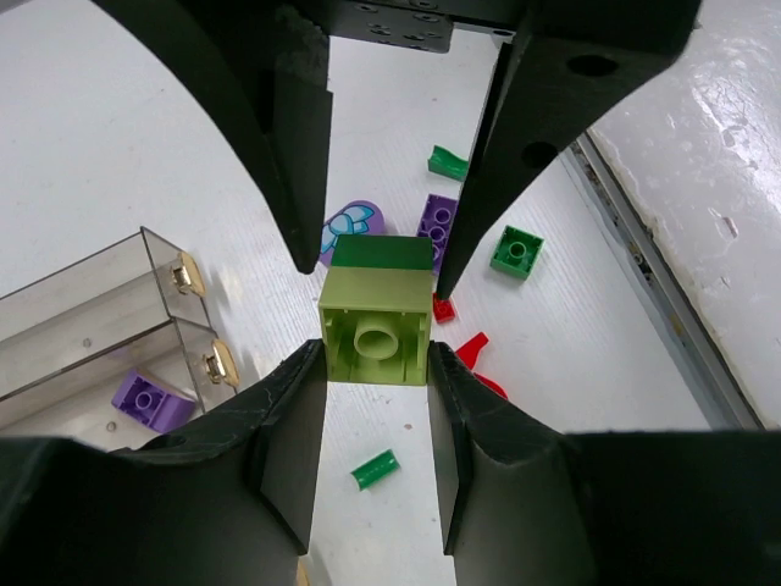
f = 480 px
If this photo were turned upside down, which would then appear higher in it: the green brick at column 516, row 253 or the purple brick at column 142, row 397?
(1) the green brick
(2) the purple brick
(2) the purple brick
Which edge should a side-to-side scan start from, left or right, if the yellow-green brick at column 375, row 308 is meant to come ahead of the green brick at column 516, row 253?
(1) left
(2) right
(1) left
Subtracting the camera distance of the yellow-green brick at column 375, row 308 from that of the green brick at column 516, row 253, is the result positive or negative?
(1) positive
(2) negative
(1) positive
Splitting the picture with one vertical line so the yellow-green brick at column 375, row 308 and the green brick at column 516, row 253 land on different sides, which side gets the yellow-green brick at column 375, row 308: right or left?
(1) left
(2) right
(1) left
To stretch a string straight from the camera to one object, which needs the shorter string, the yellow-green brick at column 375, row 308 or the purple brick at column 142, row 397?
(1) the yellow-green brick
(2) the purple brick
(1) the yellow-green brick
